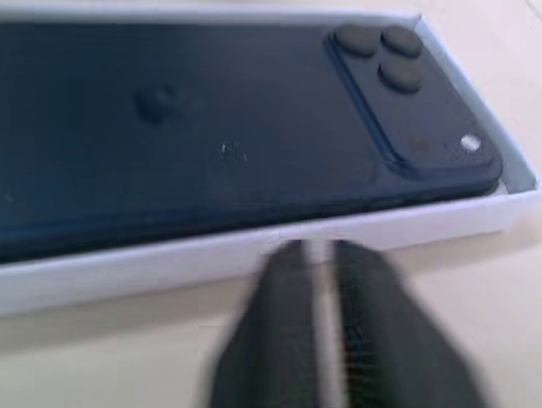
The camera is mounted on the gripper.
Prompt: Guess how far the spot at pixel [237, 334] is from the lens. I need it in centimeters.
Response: around 7.4 cm

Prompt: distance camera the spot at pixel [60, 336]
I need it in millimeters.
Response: around 126 mm

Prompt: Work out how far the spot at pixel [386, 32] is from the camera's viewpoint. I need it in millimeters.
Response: around 188 mm

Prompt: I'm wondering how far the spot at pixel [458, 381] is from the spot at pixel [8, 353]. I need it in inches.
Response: around 4.2 in

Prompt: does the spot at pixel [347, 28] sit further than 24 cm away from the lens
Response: no

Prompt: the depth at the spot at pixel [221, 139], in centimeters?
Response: around 13.8 cm

